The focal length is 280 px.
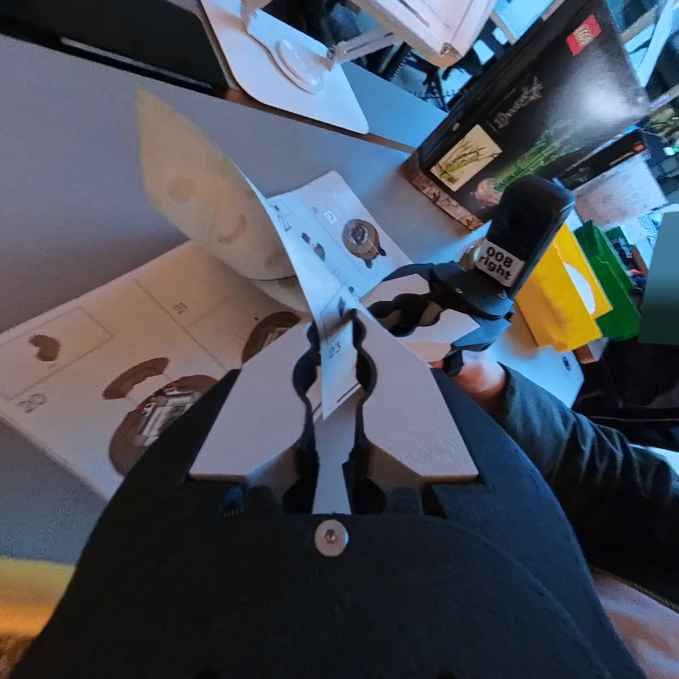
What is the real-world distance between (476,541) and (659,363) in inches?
48.39

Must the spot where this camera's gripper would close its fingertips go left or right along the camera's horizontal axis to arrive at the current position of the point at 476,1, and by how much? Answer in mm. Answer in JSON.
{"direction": "right", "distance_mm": 161}

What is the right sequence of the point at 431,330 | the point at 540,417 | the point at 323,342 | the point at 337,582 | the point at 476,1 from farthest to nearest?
the point at 476,1 > the point at 540,417 > the point at 431,330 > the point at 323,342 > the point at 337,582

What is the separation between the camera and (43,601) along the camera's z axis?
12.6 centimetres

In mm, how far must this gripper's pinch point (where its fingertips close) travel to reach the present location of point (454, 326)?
98

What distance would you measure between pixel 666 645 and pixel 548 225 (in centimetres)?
38.6

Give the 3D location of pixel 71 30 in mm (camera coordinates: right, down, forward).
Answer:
(-215, -247, 228)

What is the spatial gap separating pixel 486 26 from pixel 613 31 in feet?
8.007

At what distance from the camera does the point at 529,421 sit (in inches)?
11.36

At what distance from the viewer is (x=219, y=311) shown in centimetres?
22.5

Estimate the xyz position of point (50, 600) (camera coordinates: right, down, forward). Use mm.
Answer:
(-129, 117, 127)

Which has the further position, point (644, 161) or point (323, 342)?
point (644, 161)

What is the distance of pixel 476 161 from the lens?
0.453 metres

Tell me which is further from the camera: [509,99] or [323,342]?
[509,99]

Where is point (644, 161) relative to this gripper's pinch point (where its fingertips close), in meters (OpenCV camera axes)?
(1.180, -0.676, 0.950)

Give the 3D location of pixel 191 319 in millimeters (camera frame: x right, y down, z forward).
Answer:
(-110, -15, 212)

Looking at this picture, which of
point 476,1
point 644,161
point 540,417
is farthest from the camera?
point 644,161

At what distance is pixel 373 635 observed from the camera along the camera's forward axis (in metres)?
0.040

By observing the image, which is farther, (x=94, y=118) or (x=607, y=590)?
(x=607, y=590)

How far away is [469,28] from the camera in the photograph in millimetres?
355

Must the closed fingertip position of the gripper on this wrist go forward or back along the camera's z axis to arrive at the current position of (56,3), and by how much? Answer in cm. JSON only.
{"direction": "forward", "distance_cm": 7.6}

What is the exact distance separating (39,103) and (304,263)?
0.249 meters

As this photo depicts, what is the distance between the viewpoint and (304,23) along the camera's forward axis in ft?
5.727

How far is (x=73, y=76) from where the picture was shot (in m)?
0.219

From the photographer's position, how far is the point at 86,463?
0.157 m

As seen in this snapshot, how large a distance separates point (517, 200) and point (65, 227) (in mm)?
306

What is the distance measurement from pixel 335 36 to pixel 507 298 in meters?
2.809
